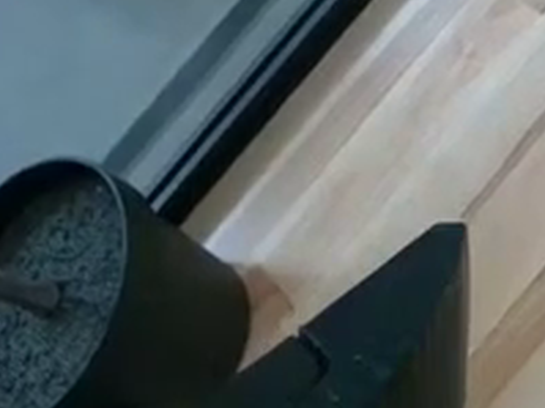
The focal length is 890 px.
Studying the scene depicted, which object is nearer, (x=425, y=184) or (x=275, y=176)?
(x=425, y=184)

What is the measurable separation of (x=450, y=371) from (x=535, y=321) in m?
0.289

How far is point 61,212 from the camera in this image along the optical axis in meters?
0.439

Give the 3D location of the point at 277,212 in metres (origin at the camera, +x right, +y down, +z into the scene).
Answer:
(0.004, 0.004, 0.476)

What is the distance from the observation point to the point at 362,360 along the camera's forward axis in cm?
7.3

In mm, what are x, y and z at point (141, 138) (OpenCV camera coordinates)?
(-263, -142, 1997)

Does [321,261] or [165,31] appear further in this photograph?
[165,31]

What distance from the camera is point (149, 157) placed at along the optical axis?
1962mm

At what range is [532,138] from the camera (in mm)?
393

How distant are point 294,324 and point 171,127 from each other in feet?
5.048

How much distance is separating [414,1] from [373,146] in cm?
8.4

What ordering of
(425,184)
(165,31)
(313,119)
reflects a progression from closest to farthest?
(425,184)
(313,119)
(165,31)

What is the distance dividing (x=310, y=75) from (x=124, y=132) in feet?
5.159

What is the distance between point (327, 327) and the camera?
8.0 cm

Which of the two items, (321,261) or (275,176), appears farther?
(275,176)

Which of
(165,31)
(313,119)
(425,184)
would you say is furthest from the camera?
(165,31)

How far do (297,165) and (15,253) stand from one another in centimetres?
13.5

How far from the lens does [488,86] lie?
0.417 meters

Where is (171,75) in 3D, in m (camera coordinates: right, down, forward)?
(-0.209, -0.280, 2.017)

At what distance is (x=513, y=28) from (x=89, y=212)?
212 millimetres

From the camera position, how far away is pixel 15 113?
2.290m

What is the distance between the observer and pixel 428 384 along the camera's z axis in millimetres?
81

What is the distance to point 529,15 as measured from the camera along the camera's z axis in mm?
415
